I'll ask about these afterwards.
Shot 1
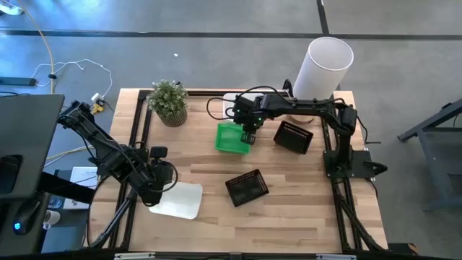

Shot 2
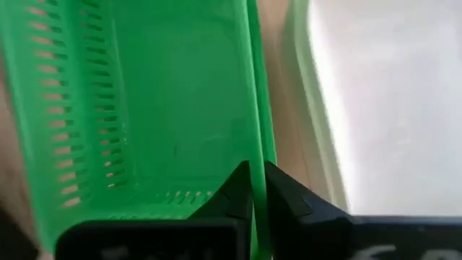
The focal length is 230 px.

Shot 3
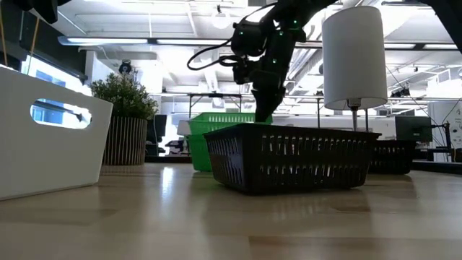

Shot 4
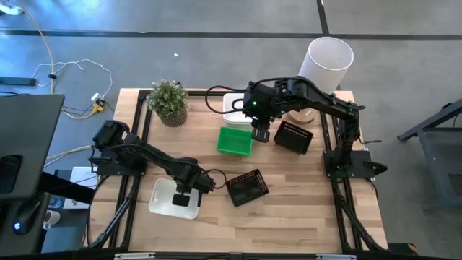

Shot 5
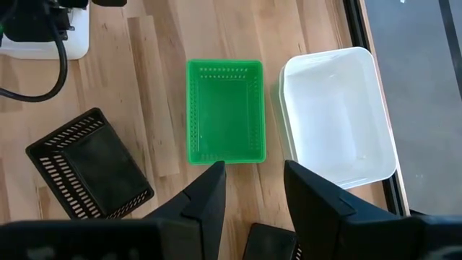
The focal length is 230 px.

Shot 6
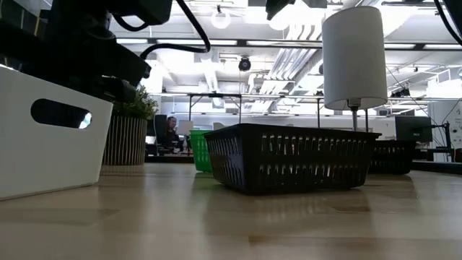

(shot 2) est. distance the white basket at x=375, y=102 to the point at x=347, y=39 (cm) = 5.6
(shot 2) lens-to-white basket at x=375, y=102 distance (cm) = 19.2
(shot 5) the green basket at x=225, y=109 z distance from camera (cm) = 40.8
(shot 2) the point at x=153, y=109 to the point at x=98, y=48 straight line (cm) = 5.6
